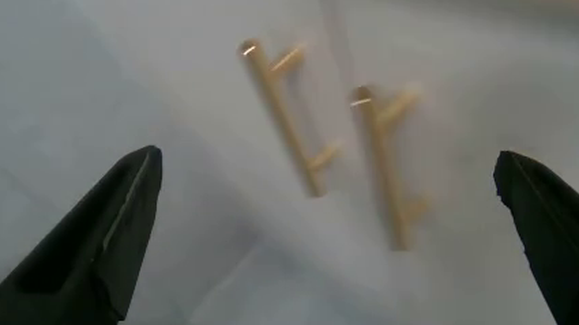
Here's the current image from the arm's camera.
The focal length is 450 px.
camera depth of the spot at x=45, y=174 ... 0.60 m
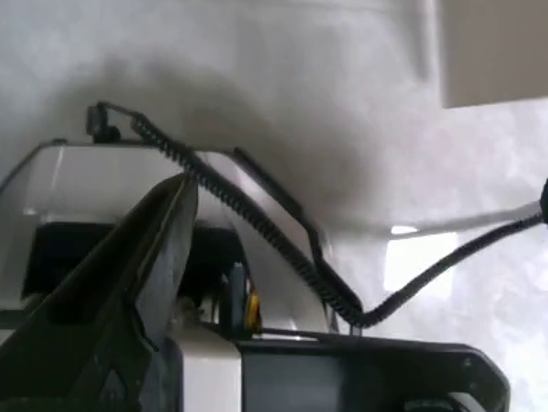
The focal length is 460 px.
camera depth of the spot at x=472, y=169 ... 0.76 m
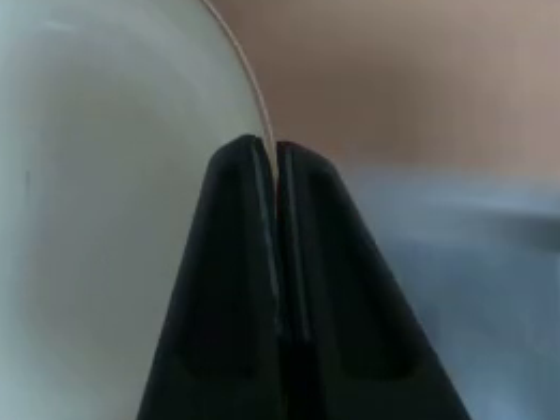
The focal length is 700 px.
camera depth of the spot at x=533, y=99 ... 0.19 m
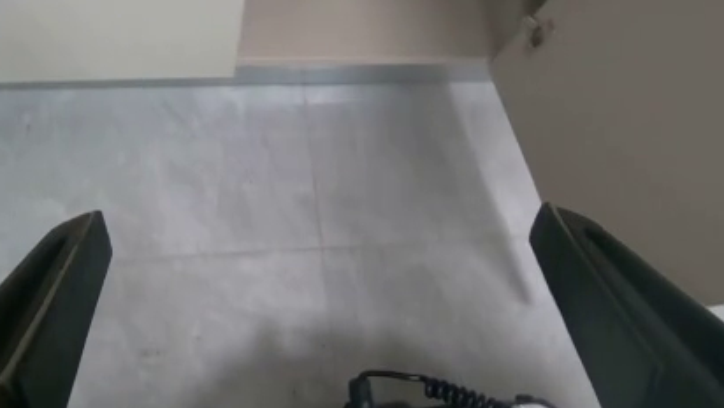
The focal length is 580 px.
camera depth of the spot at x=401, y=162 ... 0.88 m
